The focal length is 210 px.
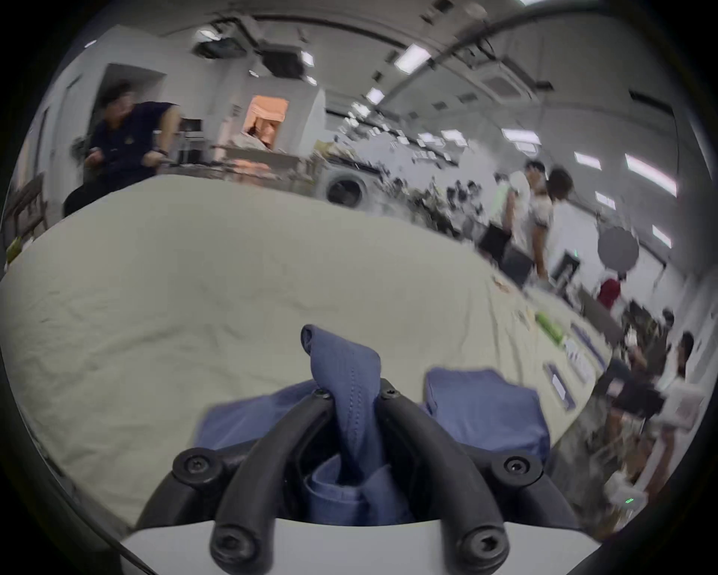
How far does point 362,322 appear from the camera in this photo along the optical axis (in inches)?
13.52

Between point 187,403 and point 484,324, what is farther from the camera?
point 484,324

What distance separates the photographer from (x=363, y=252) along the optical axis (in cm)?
59.5

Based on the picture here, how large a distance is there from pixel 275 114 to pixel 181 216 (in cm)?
699.3

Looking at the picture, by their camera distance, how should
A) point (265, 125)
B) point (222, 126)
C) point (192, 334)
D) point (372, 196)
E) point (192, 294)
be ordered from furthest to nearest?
point (265, 125) → point (222, 126) → point (372, 196) → point (192, 294) → point (192, 334)

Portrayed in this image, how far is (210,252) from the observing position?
13.70 inches

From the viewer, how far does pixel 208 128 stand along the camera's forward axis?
379.1 cm

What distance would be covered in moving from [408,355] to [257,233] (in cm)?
44.4

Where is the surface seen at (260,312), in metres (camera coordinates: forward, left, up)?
(0.284, 0.142, -0.036)

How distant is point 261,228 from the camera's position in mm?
510

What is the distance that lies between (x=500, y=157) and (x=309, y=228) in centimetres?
841.5

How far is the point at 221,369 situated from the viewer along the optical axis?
192 mm

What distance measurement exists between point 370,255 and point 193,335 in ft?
1.542

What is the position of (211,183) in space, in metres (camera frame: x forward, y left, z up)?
(0.745, 0.685, 0.482)

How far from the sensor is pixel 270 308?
0.297 metres

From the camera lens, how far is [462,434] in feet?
0.525

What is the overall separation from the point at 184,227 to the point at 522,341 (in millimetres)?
928

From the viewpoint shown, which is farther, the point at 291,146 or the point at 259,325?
the point at 291,146

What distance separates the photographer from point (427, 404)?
0.203 metres

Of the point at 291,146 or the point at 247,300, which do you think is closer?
the point at 247,300

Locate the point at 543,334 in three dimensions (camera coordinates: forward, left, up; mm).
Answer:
(560, -658, -165)

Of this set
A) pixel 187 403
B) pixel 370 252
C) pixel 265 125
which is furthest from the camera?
pixel 265 125

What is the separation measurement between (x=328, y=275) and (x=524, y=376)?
18.92 inches
